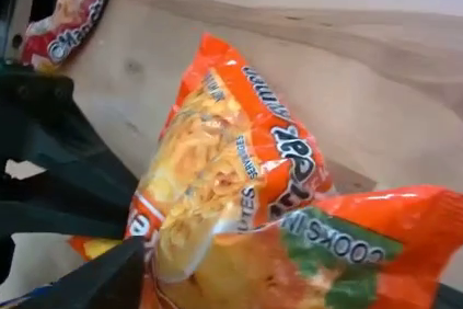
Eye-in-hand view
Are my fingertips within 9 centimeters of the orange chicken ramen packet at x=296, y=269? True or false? true
